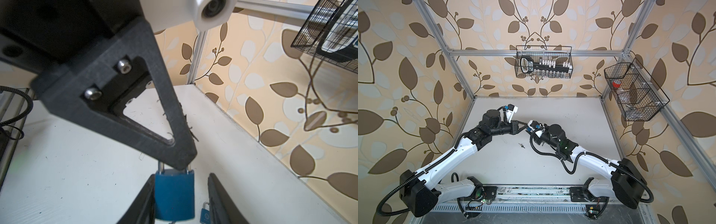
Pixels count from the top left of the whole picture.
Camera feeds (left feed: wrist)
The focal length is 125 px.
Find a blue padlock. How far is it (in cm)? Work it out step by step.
Pixel: (174, 195)
Edges: (154, 192), (194, 192)
Span in pixels = 194 - 154 = 40 px
Real span ≈ 2.4 cm
Distance from the camera = focal length · real span / span in pixels = 125 · 2.4 / 40 = 7.5 cm
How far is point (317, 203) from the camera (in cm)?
37.3
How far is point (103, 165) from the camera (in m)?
0.322
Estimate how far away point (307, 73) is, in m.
0.395
